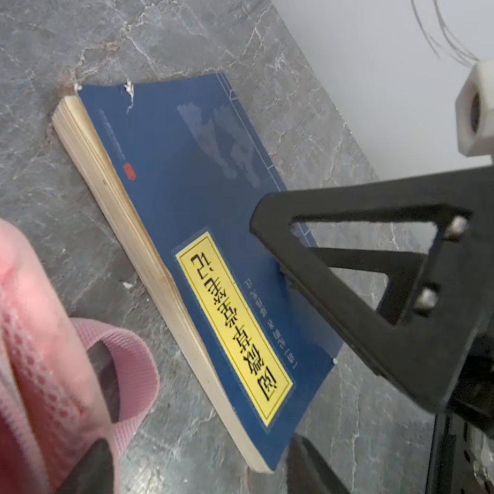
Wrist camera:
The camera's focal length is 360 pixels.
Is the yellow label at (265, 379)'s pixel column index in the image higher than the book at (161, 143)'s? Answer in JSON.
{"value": "yes"}

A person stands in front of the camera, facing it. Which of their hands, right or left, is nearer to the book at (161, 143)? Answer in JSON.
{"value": "right"}

